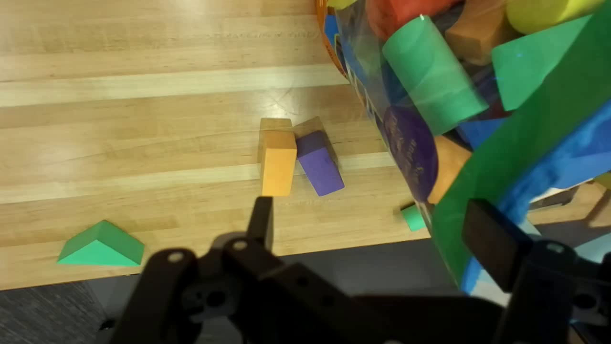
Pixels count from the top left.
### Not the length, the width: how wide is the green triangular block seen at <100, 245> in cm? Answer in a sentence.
To fit around the green triangular block seen at <100, 245>, the fingers should spread 6.1cm.

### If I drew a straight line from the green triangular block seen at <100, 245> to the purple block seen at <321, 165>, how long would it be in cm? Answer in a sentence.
Measured in 3D, the distance from the green triangular block seen at <100, 245> to the purple block seen at <321, 165> is 30.6cm.

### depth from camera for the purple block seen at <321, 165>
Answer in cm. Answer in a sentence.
The purple block seen at <321, 165> has a depth from the camera of 43.4cm.

